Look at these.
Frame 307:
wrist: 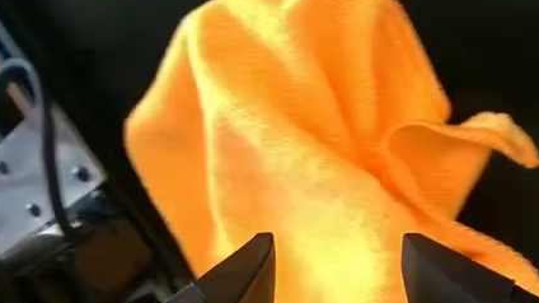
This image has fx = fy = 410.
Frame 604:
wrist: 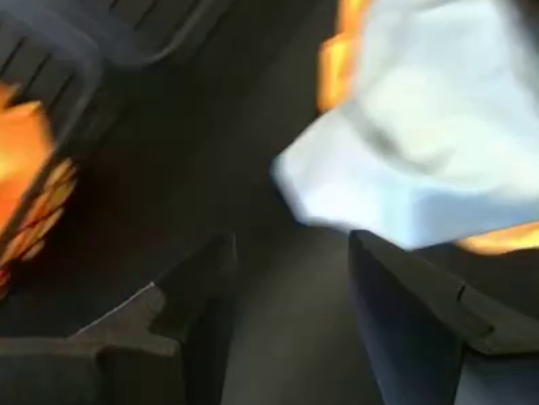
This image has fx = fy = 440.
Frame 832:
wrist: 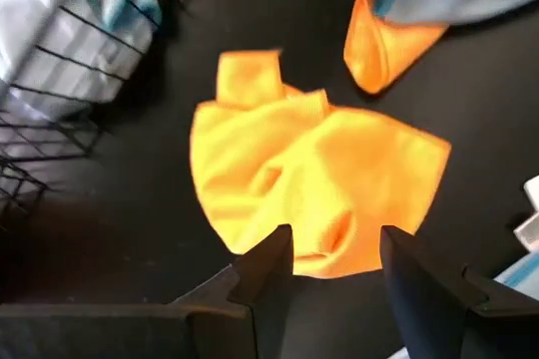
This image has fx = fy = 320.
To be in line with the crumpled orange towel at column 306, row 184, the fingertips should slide 0.012 m to the left.
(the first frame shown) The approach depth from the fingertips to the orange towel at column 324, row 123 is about 0.056 m.
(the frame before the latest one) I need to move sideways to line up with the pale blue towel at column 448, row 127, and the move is 0.099 m to the right.
